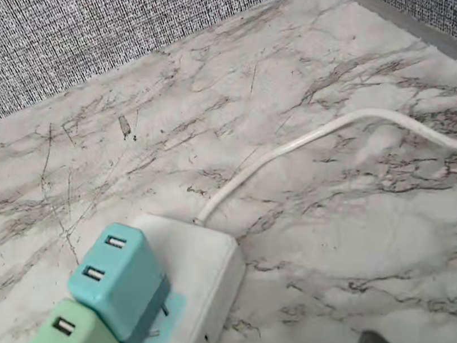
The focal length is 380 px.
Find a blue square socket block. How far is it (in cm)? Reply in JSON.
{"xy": [120, 284], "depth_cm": 18.0}
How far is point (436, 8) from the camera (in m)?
0.42
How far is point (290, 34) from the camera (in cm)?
44.3
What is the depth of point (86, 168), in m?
0.40
